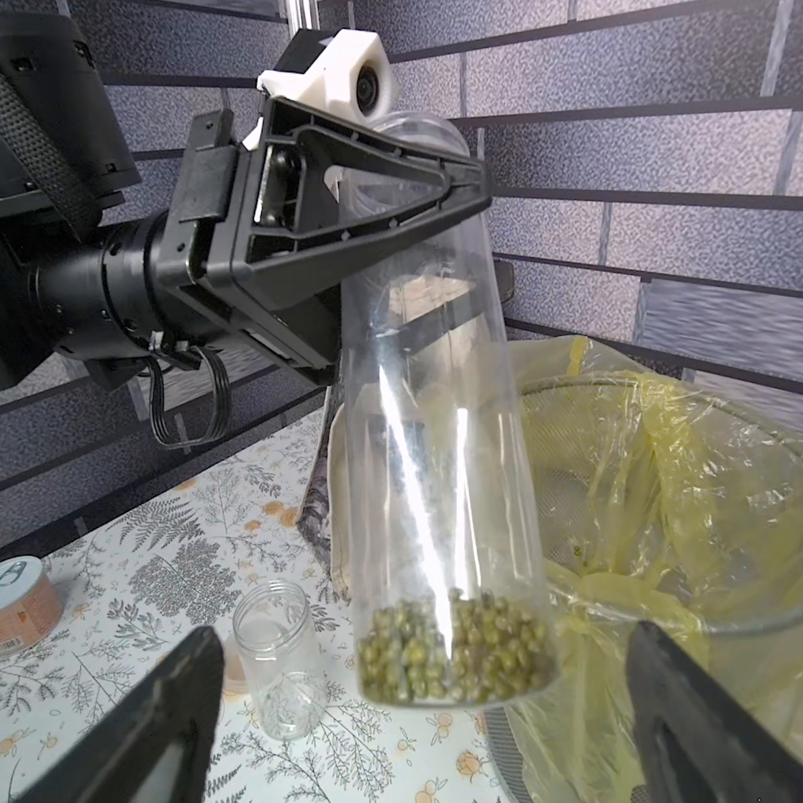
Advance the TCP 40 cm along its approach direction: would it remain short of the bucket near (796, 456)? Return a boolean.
false

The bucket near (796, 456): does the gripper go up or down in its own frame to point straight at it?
You'd move down.

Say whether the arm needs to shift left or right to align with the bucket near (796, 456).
Easy: right.

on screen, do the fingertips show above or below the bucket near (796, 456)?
In the 2D image, the fingertips are below the bucket near (796, 456).

